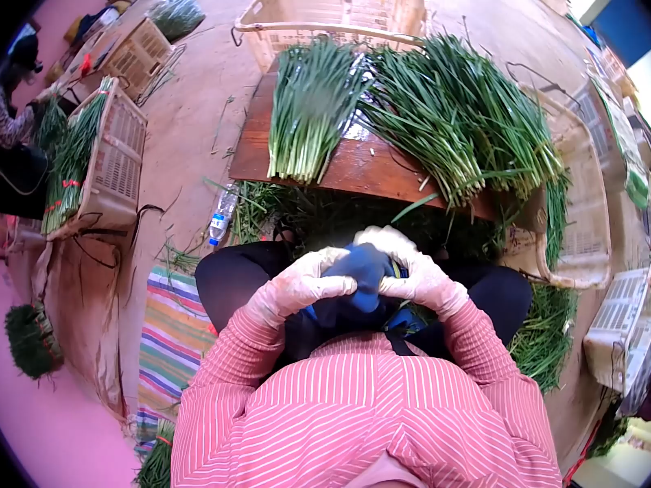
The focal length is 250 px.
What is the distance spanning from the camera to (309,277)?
0.953 feet

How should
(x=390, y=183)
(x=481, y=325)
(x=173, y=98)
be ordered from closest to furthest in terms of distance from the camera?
(x=481, y=325), (x=390, y=183), (x=173, y=98)

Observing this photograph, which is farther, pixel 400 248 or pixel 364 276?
pixel 400 248

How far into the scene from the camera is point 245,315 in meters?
0.298

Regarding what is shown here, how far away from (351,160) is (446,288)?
325 millimetres

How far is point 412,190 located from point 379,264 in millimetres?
248

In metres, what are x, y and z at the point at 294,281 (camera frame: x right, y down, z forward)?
(-0.036, 0.043, 0.289)

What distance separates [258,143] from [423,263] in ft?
1.422

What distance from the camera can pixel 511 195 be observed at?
43.8 centimetres

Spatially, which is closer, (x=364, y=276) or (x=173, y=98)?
(x=364, y=276)

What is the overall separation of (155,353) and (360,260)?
105.9 centimetres

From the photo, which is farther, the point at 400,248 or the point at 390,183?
the point at 390,183

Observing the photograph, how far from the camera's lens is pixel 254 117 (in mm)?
537

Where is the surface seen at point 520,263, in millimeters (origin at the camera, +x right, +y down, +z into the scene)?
(563, 56, 559)

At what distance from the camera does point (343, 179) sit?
497 millimetres

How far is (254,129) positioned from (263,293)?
0.413 m

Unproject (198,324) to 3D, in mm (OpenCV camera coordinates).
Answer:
(-491, 306, 833)

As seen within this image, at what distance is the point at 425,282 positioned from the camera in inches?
12.28

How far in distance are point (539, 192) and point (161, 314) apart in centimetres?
132.5

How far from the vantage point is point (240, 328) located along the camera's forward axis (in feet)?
0.957

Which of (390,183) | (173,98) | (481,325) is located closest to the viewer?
(481,325)

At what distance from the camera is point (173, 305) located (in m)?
0.821

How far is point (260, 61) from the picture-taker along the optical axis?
0.778 m
